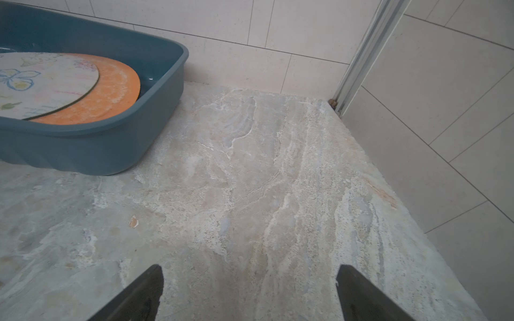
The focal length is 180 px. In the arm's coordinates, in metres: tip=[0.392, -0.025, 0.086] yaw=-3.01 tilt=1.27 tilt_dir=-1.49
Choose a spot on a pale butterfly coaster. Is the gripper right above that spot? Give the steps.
Pale butterfly coaster: pixel (45, 80)
Spot straight below the gripper: (236, 303)
Offset right in the picture ≈ -0.274 m
Offset up in the picture ≈ 0.212 m
Picture right, in the arm's axes = (cos(yaw), sin(yaw)) = (cos(-3.01), sin(-3.01)) = (-0.991, -0.131)
Picture up, in the arm's axes = (-sin(yaw), cos(yaw)) = (0.131, -0.991)
Move = offset right * picture right + offset up * picture up = -0.274 * (-0.991, -0.131) + 0.212 * (0.131, -0.991) = (0.299, -0.174) m
New position = tip + move = (0.392, -0.025) + (0.299, -0.174) = (0.691, -0.199) m
Distance to move = sqrt(0.299^2 + (-0.174)^2) = 0.346 m
Lined up (within 0.02 m)? 0.346 >= 0.02, so no
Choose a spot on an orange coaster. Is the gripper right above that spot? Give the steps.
Orange coaster: pixel (115, 92)
Spot straight below the gripper: (236, 303)
Offset right in the picture ≈ -0.188 m
Offset up in the picture ≈ 0.215 m
Picture right, in the arm's axes = (cos(yaw), sin(yaw)) = (cos(-3.01), sin(-3.01)) = (-0.991, -0.131)
Picture up, in the arm's axes = (-sin(yaw), cos(yaw)) = (0.131, -0.991)
Move = offset right * picture right + offset up * picture up = -0.188 * (-0.991, -0.131) + 0.215 * (0.131, -0.991) = (0.214, -0.188) m
New position = tip + move = (0.392, -0.025) + (0.214, -0.188) = (0.606, -0.213) m
Distance to move = sqrt(0.214^2 + (-0.188)^2) = 0.285 m
Lined up (within 0.02 m)? 0.285 >= 0.02, so no
